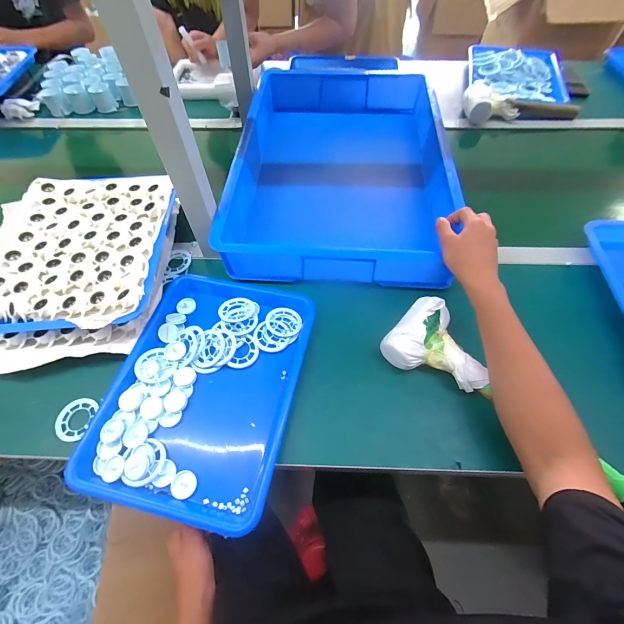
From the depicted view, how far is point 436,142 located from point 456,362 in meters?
0.476

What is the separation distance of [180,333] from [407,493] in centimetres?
95.9

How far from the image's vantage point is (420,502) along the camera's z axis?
1071 mm

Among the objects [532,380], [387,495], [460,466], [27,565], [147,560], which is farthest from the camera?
[27,565]

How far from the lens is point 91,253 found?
524 millimetres

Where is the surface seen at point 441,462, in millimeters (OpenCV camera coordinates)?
(171, 200, 432)

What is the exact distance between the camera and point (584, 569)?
0.812 feet

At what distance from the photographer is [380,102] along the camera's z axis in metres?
0.839

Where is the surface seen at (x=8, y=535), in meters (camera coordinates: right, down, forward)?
(-0.702, 0.517, 0.754)

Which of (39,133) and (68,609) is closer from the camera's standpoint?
(68,609)

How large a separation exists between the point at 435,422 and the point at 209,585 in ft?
1.236

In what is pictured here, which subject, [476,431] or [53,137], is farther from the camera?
[53,137]

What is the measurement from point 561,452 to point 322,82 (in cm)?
90.9

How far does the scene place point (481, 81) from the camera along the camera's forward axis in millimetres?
941

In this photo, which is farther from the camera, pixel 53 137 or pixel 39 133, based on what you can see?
pixel 53 137

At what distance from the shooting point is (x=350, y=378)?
0.502 m

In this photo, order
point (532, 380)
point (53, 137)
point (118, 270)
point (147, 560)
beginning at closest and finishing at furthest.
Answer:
1. point (532, 380)
2. point (118, 270)
3. point (147, 560)
4. point (53, 137)

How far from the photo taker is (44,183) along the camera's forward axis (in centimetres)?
60.2

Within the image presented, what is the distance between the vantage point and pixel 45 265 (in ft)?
1.694

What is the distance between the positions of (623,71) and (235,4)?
1116 mm

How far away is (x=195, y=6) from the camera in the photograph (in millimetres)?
1140

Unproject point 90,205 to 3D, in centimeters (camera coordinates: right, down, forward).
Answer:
(-39.9, -19.2, 58.7)

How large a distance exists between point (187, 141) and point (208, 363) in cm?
31.1
